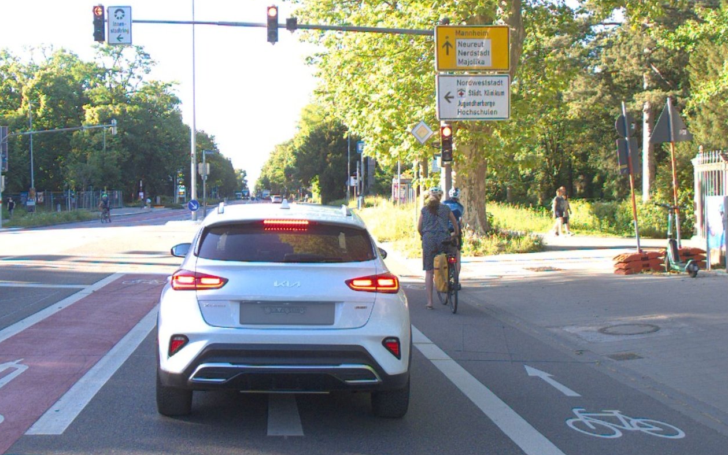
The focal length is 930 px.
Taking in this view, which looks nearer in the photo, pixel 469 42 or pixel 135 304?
pixel 135 304

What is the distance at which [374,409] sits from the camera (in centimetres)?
679

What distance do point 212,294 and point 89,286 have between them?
10548 millimetres

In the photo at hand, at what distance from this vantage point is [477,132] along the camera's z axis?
26.0 m

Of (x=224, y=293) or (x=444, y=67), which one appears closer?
(x=224, y=293)

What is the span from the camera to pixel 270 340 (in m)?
6.01

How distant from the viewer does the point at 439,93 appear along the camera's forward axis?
22.3m

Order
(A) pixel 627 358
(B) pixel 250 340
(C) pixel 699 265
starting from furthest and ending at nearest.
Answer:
1. (C) pixel 699 265
2. (A) pixel 627 358
3. (B) pixel 250 340

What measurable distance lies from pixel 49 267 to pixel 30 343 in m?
10.5

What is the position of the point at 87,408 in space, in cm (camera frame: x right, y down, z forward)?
(-203, 126, 675)

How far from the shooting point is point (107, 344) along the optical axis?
9782 mm

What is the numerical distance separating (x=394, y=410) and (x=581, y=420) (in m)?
1.39

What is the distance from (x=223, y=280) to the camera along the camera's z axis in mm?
6155

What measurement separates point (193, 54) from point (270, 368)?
1693 inches

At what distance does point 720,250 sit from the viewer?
1807 centimetres

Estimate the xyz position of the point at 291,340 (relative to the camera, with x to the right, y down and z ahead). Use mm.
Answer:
(-470, 695, 6034)

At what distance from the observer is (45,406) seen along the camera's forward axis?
6.83m

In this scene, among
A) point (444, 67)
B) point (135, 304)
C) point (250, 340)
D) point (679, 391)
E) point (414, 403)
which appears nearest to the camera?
point (250, 340)

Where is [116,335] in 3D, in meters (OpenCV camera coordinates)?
(-2.78, 1.16, 10.38)

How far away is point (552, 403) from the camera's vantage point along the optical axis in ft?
24.6

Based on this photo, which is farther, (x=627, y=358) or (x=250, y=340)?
(x=627, y=358)

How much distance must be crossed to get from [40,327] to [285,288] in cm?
591

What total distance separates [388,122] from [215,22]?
5.06 metres
